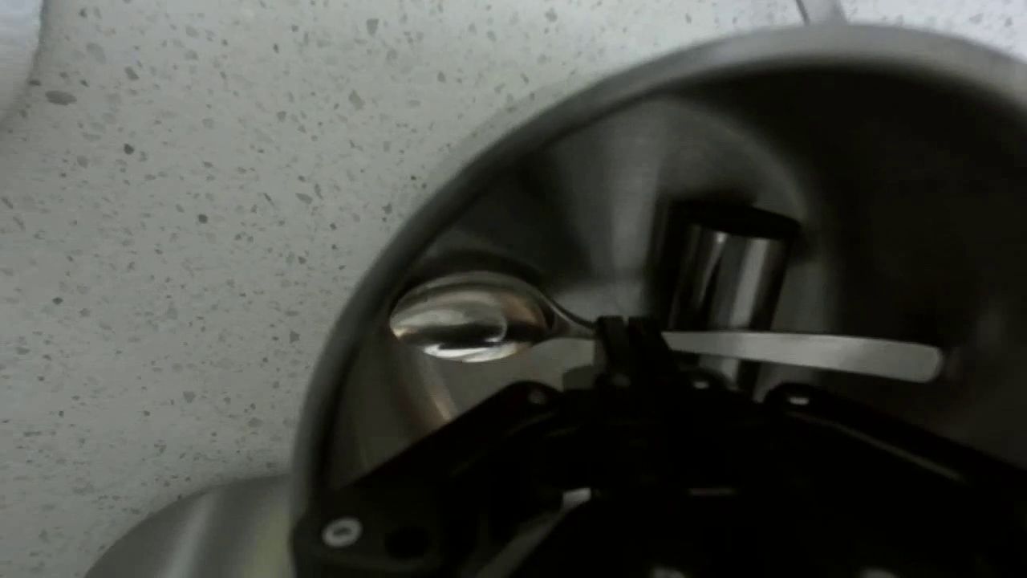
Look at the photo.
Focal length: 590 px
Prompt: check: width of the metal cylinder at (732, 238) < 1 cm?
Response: No

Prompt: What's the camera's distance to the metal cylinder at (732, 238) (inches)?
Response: Roughly 6.9 in

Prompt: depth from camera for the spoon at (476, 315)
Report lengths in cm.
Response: Roughly 18.7 cm

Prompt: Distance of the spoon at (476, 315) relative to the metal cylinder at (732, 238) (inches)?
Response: Roughly 3.2 in

